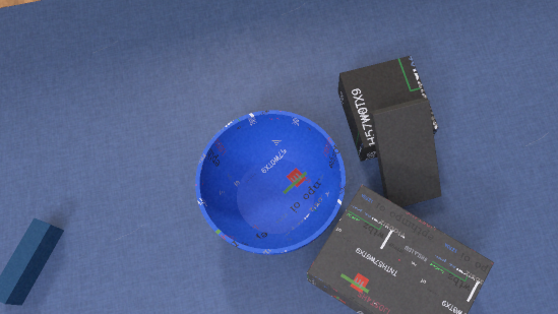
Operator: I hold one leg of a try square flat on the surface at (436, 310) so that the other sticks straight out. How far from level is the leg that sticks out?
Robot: approximately 90°
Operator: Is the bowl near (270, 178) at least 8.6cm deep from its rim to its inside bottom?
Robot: no
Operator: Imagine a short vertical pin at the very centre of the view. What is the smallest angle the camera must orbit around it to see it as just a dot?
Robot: approximately 20°
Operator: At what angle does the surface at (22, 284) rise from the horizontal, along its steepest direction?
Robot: approximately 89°
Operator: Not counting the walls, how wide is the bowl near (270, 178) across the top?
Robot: approximately 11.2cm
